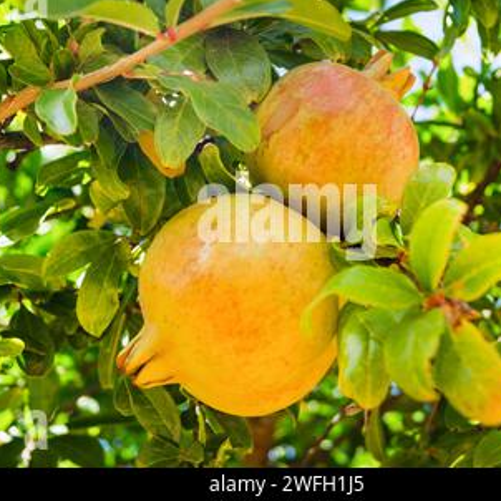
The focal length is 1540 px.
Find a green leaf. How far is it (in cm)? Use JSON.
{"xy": [291, 12], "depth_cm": 58.9}
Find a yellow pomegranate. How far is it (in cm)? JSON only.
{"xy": [234, 306], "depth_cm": 60.6}
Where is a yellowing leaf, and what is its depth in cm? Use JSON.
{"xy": [475, 377], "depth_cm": 54.2}
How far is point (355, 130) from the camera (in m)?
0.666
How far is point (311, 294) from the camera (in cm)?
61.6
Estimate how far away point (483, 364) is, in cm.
54.1
